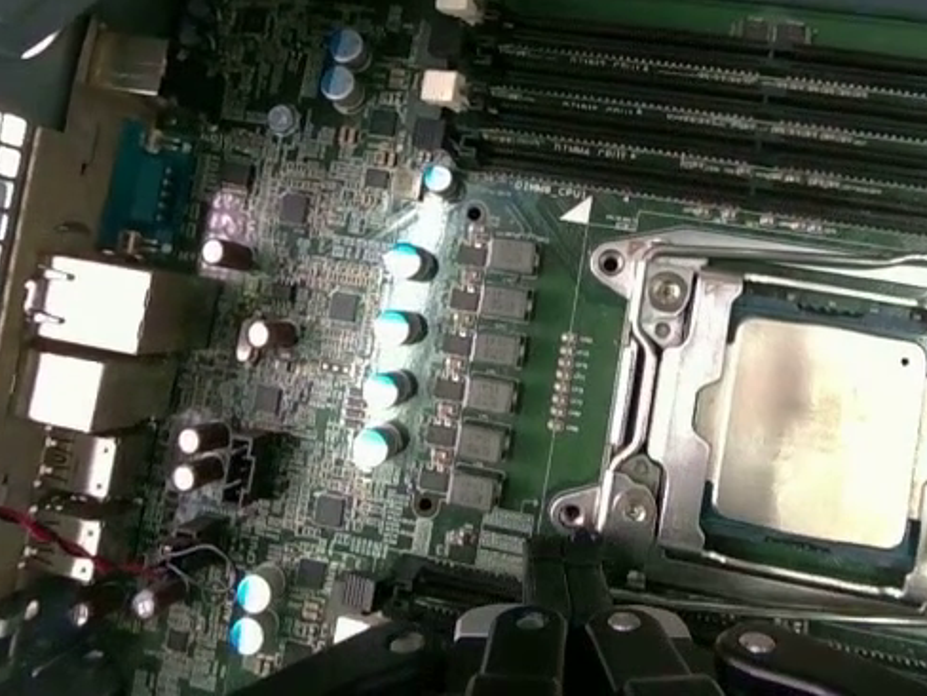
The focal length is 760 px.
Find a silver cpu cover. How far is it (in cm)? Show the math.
Position in the image: (825, 409)
Edge pixels: (799, 614), (838, 251)
Apparent size = sqrt((838 - 799)**2 + (614 - 251)**2) = 365 px
Real size ~ 7.5 cm
Distance = focal length * real size / apparent size = 760 * 7.5 / 365 = 15.6 cm
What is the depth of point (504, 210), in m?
0.17
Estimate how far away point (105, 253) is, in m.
0.17
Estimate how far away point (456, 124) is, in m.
0.16
